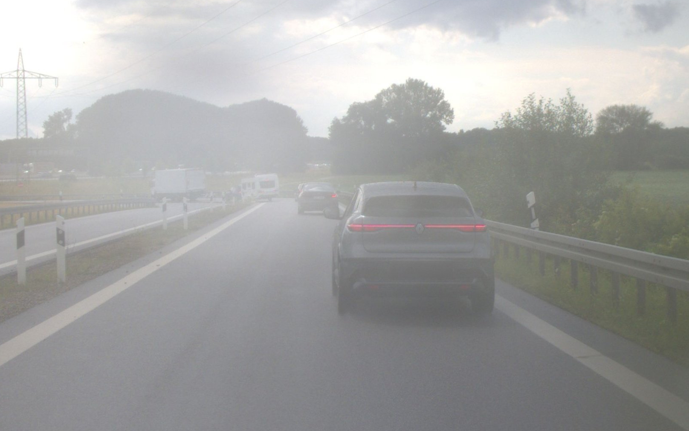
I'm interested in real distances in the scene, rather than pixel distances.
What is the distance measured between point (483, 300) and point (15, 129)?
994 cm

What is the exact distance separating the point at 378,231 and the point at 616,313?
345 cm

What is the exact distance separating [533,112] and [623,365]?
88.5ft

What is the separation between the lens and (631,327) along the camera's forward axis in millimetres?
15341

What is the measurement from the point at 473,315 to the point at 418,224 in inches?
42.9

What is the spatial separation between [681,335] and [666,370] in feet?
7.45

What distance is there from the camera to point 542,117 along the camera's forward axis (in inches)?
1514

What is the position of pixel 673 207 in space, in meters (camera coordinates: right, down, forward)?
(7.18, -0.18, 31.89)

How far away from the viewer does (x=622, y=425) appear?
921 centimetres

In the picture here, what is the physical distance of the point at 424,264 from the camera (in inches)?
599

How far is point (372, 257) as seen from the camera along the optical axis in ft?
49.8

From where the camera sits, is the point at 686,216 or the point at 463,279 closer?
the point at 463,279

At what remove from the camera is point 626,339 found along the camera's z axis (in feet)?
47.6

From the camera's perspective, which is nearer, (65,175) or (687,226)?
(65,175)

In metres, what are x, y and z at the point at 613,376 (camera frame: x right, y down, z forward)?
(2.11, 1.25, 11.49)

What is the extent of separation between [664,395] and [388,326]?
5037 mm

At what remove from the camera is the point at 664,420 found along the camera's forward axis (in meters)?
9.42

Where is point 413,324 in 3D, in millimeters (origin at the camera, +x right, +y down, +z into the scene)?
(720, 1128, 15234)

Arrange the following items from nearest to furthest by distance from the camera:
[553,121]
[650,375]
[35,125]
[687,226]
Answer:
1. [650,375]
2. [35,125]
3. [687,226]
4. [553,121]

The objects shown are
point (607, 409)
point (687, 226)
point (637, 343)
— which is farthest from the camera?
point (687, 226)

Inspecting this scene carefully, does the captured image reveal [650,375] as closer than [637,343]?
Yes

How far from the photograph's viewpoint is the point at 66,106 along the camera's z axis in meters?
22.6

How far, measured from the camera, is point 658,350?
44.3 feet
